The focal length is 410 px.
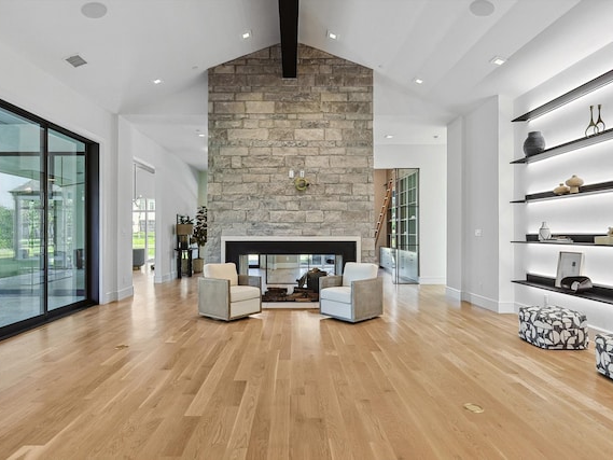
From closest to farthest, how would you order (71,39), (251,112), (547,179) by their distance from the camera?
1. (71,39)
2. (547,179)
3. (251,112)

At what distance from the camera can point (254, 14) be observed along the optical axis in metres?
5.50

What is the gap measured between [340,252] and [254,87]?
3.02 meters

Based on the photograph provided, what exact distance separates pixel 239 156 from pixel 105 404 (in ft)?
15.0

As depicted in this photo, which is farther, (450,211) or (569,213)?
(450,211)

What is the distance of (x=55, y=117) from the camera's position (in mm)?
5102

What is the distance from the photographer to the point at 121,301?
6.72 meters

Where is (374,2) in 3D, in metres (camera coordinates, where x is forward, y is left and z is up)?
(4.93, -0.81, 2.73)

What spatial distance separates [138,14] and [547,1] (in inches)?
165

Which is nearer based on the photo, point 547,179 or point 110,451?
point 110,451

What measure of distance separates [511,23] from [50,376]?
5.43 meters

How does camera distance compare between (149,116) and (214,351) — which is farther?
(149,116)

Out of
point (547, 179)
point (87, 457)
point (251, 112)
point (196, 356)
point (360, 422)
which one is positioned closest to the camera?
point (87, 457)

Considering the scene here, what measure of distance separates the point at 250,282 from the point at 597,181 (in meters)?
4.39

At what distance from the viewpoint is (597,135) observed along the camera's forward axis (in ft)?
14.2

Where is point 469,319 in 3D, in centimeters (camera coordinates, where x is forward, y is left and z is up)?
(546, -214, -118)

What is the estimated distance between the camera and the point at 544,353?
3.89 meters

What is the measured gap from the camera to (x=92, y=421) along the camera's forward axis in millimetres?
2412

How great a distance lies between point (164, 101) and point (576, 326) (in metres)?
6.51

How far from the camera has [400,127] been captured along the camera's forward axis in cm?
779

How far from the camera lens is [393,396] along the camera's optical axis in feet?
9.34

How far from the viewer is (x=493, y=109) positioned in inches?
237

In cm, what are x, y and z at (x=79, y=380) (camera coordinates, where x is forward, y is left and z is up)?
(307, 174, -115)
